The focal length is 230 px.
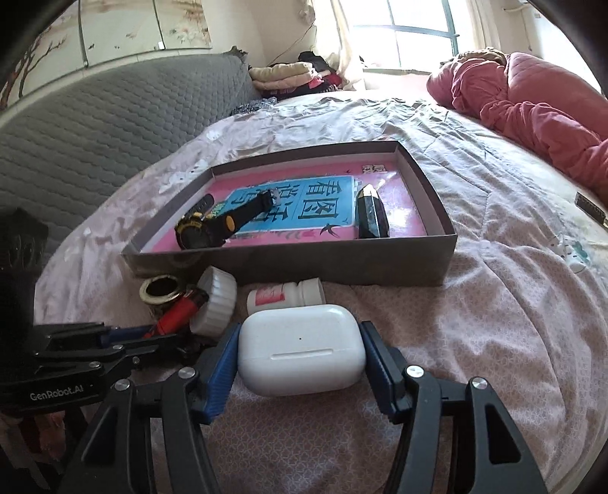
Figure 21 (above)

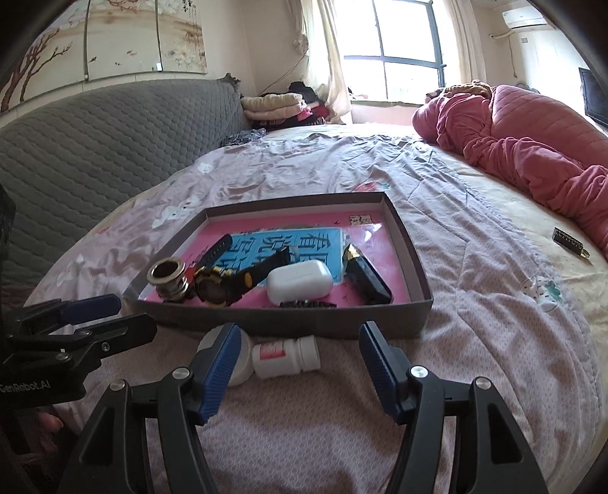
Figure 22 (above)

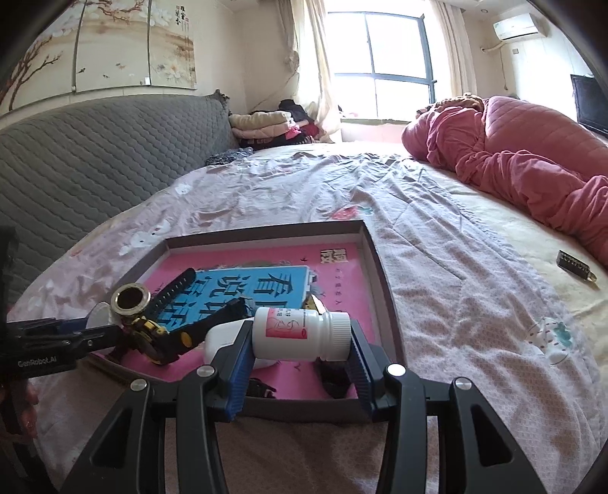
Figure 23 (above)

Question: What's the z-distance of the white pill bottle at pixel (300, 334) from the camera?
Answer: The depth is 4.0 in.

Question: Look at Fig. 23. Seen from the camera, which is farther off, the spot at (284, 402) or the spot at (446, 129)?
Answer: The spot at (446, 129) is more distant.

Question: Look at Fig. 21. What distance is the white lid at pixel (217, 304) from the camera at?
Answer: It's 5.6 in away.

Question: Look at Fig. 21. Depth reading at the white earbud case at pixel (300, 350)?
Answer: Roughly 3.7 in from the viewpoint.

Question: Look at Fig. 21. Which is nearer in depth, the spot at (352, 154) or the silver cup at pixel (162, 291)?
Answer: The silver cup at pixel (162, 291), it seems.

